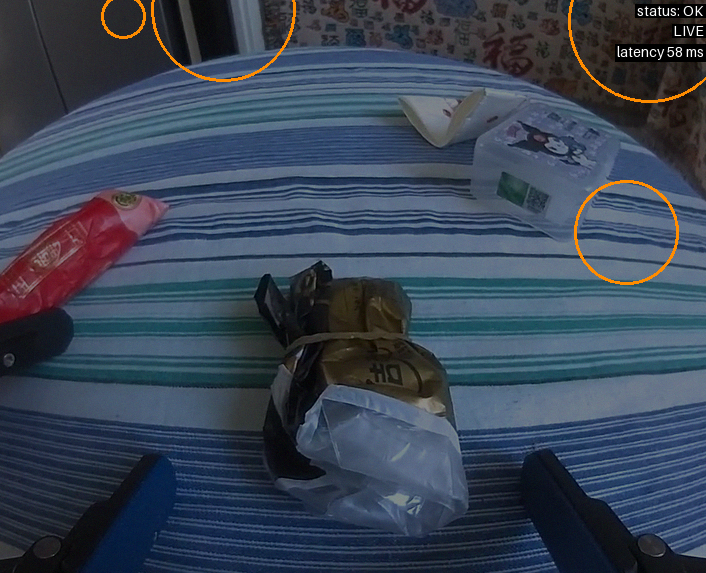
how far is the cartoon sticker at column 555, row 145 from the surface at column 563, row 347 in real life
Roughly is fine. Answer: 10 cm
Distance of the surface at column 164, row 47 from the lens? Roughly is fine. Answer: 80 cm
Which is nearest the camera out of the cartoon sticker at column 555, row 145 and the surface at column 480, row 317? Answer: The surface at column 480, row 317
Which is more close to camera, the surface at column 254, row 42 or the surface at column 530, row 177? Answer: The surface at column 530, row 177
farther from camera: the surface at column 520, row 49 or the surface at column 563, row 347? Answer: The surface at column 520, row 49
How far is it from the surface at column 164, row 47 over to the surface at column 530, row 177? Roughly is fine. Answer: 97 cm
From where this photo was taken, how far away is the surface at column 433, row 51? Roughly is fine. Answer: 81 cm
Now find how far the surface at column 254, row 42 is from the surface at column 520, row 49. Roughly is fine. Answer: 58 cm
